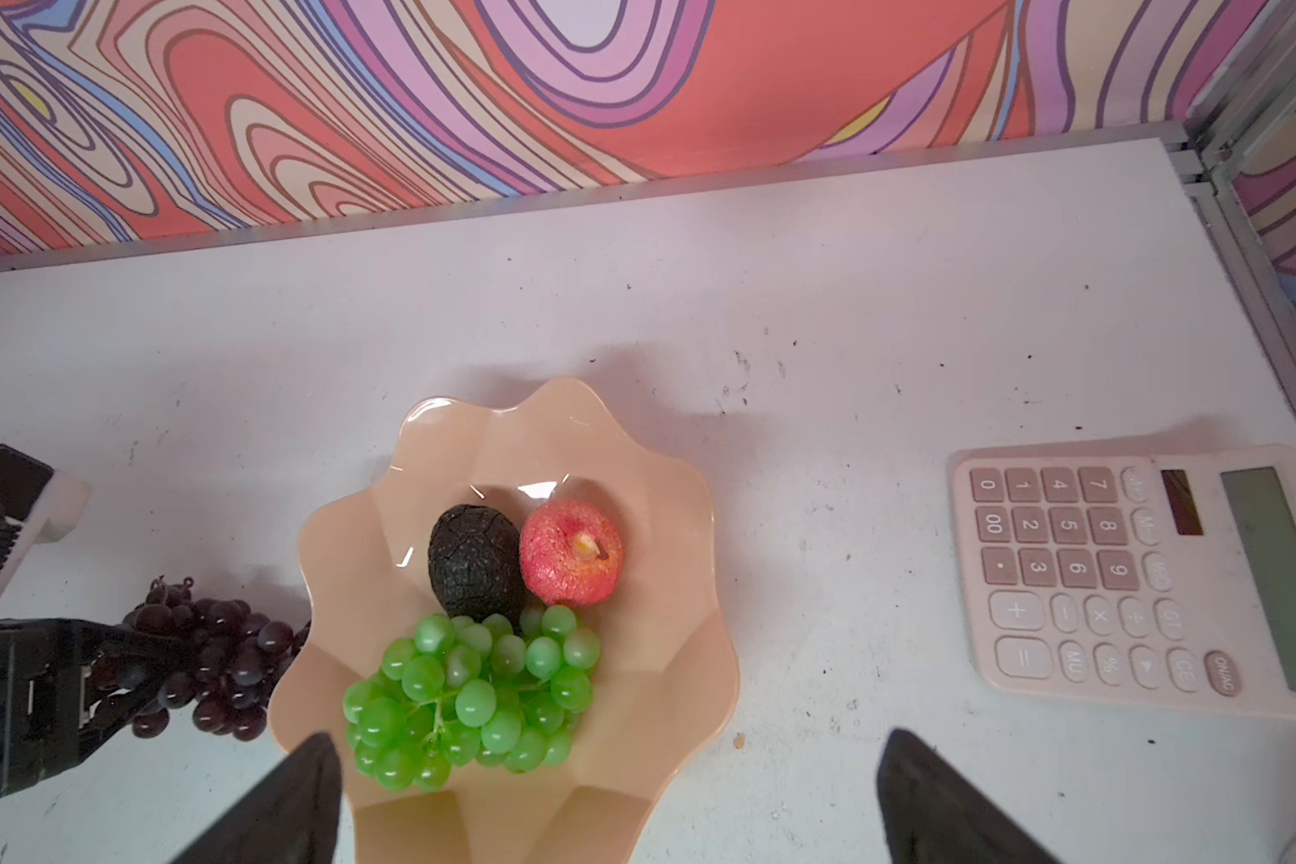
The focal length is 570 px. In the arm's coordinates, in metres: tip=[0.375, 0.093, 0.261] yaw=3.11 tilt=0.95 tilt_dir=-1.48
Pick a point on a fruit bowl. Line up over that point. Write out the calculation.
Fruit bowl: pixel (545, 830)
Where the gripper would land: (681, 760)
Offset right in the picture ≈ -0.070 m
Offset up in the picture ≈ -0.030 m
Picture right, in the arm's axes = (cos(yaw), sin(yaw)) = (cos(3.11), sin(3.11)) = (-1.000, 0.032)
Picture up, in the arm's axes = (-sin(yaw), cos(yaw)) = (-0.032, -1.000)
Move = offset right × picture right + offset up × picture up = -0.070 × (-1.000, 0.032) + (-0.030) × (-0.032, -1.000) = (0.071, 0.028) m
Goal = tip + move = (0.375, 0.093) + (0.071, 0.028) = (0.446, 0.121) m
Distance to move = √(0.071² + 0.028²) = 0.076 m
Already lined up (within 0.02 m)? 0.076 ≥ 0.02, so no
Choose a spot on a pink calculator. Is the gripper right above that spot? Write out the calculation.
Pink calculator: pixel (1166, 579)
Where the gripper would land: (681, 760)
Offset right in the picture ≈ 0.255 m
Offset up in the picture ≈ 0.081 m
Picture right, in the arm's axes = (cos(yaw), sin(yaw)) = (cos(3.11), sin(3.11)) = (-1.000, 0.032)
Picture up, in the arm's axes = (-sin(yaw), cos(yaw)) = (-0.032, -1.000)
Move = offset right × picture right + offset up × picture up = 0.255 × (-1.000, 0.032) + 0.081 × (-0.032, -1.000) = (-0.258, -0.073) m
Goal = tip + move = (0.375, 0.093) + (-0.258, -0.073) = (0.117, 0.020) m
Distance to move = √((-0.258)² + (-0.073)²) = 0.268 m
Lined up (within 0.02 m)? 0.268 ≥ 0.02, so no
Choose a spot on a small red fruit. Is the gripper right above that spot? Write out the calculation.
Small red fruit: pixel (567, 537)
Where the gripper would land: (681, 760)
Offset right in the picture ≈ -0.059 m
Offset up in the picture ≈ 0.103 m
Picture right, in the arm's axes = (cos(yaw), sin(yaw)) = (cos(3.11), sin(3.11)) = (-1.000, 0.032)
Picture up, in the arm's axes = (-sin(yaw), cos(yaw)) = (-0.032, -1.000)
Move = offset right × picture right + offset up × picture up = -0.059 × (-1.000, 0.032) + 0.103 × (-0.032, -1.000) = (0.056, -0.105) m
Goal = tip + move = (0.375, 0.093) + (0.056, -0.105) = (0.431, -0.012) m
Distance to move = √(0.056² + (-0.105)²) = 0.119 m
Lined up (within 0.02 m)? 0.119 ≥ 0.02, so no
